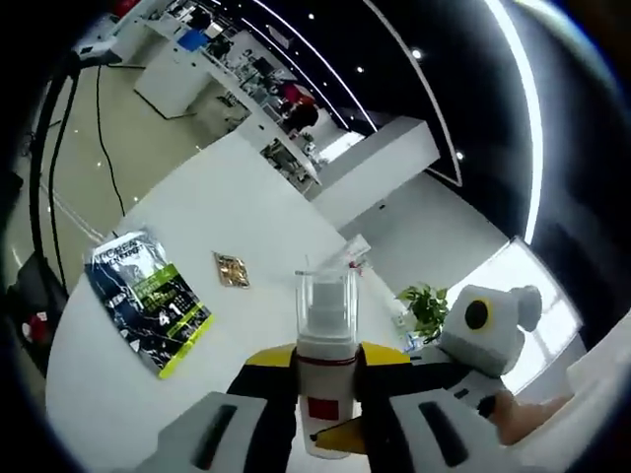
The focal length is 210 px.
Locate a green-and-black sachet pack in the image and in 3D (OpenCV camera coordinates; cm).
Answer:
[148,291], at (-19.6, 4.6, 16.6)

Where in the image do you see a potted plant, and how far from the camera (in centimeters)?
(426, 307), 110.7 centimeters

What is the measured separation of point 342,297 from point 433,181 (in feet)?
13.444

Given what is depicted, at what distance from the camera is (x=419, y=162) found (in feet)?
8.884

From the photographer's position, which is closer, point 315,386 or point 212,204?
point 315,386

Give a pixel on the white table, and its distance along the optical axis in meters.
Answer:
(246, 207), 0.496 meters

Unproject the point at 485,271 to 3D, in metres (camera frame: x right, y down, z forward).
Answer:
(2.145, 0.290, 2.165)

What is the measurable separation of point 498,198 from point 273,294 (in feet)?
10.845

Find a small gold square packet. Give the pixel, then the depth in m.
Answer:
[232,270], 0.323 m

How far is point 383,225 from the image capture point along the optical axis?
3.548m

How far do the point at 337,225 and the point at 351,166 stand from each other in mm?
925

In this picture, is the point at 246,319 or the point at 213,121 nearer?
the point at 246,319

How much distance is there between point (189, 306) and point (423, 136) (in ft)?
10.633

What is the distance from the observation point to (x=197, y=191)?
0.351m

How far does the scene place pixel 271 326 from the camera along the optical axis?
32.1 centimetres

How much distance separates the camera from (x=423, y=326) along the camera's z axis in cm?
105.1

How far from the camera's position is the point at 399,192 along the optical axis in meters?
3.725

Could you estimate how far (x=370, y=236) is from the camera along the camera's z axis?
357.5 centimetres

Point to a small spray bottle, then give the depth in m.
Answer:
(325, 340), 0.088 m

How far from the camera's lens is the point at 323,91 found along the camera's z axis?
179.28 inches

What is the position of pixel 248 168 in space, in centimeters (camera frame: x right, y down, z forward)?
(-27.1, -29.2, 67.0)

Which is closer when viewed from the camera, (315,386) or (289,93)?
(315,386)
